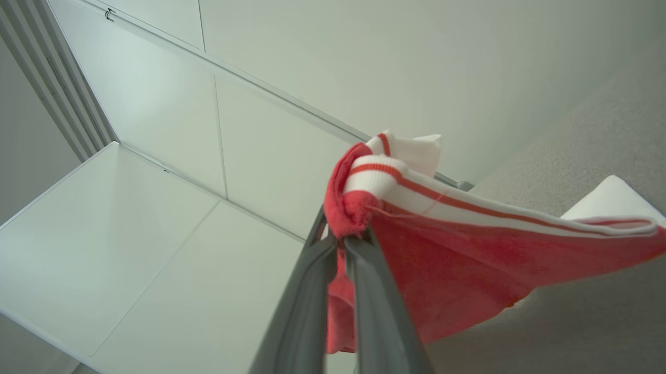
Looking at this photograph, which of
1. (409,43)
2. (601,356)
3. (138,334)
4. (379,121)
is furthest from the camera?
(138,334)

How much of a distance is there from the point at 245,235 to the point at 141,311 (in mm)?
526

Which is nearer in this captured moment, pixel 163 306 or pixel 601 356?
pixel 601 356

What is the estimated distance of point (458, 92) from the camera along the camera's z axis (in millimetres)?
616

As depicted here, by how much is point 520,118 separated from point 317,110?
542 mm

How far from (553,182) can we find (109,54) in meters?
1.413

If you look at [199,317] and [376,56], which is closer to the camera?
[376,56]

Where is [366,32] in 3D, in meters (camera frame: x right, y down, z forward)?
(0.083, -0.368, 0.604)

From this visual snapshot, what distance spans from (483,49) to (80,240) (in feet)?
5.443

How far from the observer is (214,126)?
102.7cm

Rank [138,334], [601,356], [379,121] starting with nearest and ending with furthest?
[601,356], [379,121], [138,334]

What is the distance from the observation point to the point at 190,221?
1.290 meters

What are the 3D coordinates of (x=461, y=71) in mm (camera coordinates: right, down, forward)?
(298, -265, 581)

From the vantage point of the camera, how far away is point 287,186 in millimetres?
1122

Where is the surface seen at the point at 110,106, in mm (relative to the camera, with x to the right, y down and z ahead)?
(-1061, -386, 1191)

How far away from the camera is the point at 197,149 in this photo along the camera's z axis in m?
1.171

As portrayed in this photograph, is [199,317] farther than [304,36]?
Yes

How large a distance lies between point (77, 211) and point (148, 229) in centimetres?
33.3

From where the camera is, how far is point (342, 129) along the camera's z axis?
0.822 m

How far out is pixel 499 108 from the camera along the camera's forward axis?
602 mm

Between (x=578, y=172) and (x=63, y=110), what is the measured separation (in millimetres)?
2407

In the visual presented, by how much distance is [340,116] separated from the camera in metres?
0.796

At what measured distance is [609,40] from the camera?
17.02 inches
